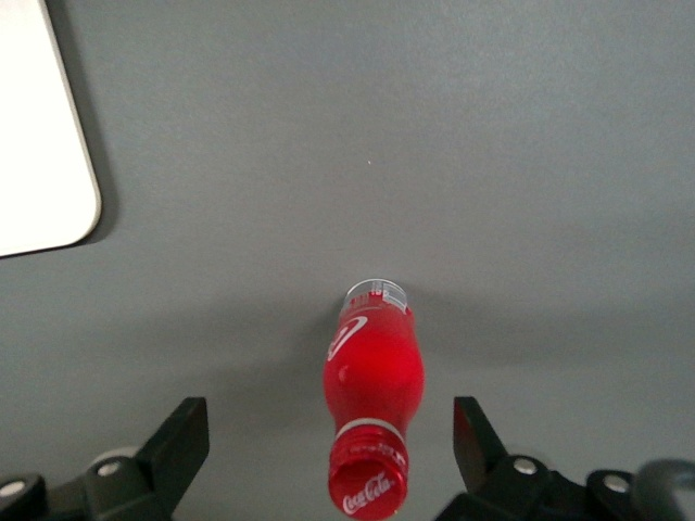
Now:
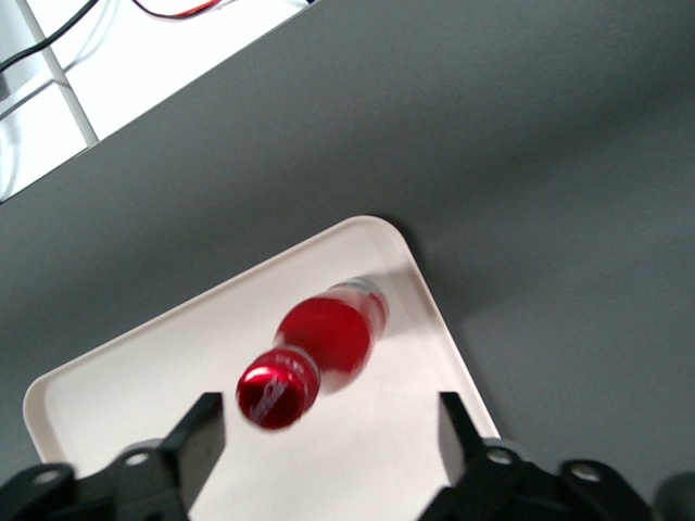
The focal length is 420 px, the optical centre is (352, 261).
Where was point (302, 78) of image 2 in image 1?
out of view
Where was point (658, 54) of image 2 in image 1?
out of view
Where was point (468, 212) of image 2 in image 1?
out of view
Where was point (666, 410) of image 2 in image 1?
[253, 162]
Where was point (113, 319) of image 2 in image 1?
out of view
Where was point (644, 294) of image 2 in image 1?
[259, 28]
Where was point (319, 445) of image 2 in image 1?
out of view
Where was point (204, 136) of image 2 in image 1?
out of view
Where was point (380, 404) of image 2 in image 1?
out of view
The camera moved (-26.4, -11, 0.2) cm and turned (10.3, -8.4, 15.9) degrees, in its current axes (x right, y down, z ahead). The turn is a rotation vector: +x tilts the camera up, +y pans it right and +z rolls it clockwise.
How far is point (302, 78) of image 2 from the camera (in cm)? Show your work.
In image 1: out of view, so can't triangulate
Estimated depth: about 33.5 cm
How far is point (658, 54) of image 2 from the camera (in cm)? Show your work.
In image 1: out of view, so can't triangulate
Estimated depth: about 29.4 cm
